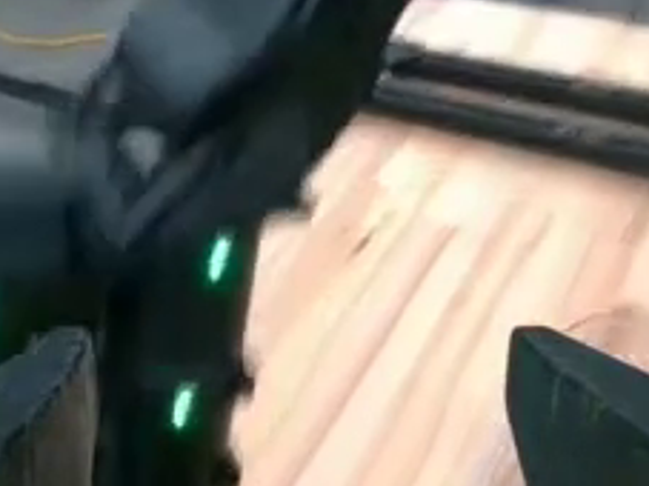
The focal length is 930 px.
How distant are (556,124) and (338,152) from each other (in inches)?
6.29

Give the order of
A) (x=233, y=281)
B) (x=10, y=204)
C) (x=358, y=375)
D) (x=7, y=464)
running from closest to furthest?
1. (x=7, y=464)
2. (x=10, y=204)
3. (x=233, y=281)
4. (x=358, y=375)

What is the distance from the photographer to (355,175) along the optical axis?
0.691 m

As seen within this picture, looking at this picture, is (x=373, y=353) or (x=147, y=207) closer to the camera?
(x=147, y=207)

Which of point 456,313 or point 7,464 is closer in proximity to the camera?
point 7,464

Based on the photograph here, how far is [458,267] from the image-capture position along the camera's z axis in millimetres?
620

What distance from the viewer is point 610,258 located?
61.4 centimetres

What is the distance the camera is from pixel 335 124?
310 mm

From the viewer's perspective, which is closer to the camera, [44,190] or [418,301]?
[44,190]

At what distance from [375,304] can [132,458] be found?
0.944ft

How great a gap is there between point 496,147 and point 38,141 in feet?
1.493

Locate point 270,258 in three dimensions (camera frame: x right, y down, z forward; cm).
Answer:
(-3.9, 1.1, 63.7)

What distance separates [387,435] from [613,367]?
449 millimetres

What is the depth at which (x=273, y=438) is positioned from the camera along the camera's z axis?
0.536m

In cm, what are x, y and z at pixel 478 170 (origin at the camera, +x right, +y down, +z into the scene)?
(11.0, -5.3, 68.5)

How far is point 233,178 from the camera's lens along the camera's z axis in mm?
293

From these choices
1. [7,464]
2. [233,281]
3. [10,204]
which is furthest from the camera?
[233,281]

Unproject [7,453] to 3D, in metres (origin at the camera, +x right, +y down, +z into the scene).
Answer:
(-0.026, 0.017, 0.073)

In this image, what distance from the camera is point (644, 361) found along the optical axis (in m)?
0.556

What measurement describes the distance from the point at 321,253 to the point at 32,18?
2.269 meters

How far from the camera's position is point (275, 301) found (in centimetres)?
60.9

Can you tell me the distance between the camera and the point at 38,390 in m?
0.085

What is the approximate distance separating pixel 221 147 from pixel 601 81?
1.651 ft
